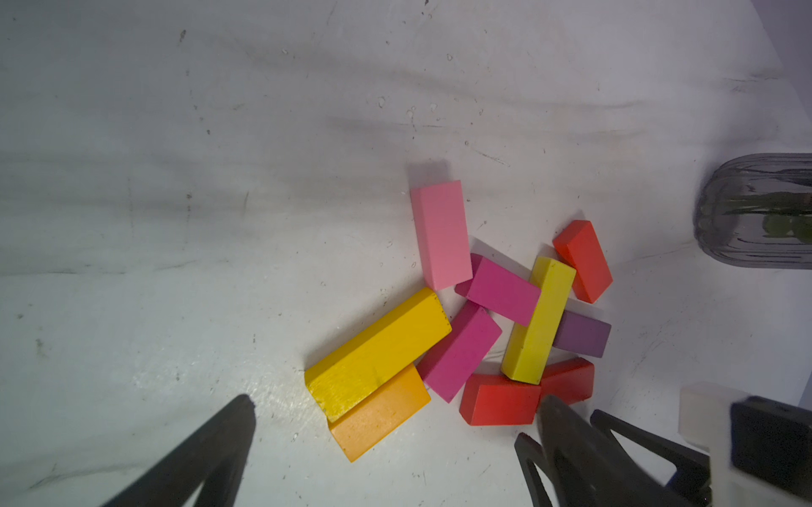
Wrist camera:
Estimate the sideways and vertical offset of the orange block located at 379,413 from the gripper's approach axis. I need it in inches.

left 0.5 inches, then down 2.8 inches

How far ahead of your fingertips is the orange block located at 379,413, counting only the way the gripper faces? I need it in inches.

2.0 inches

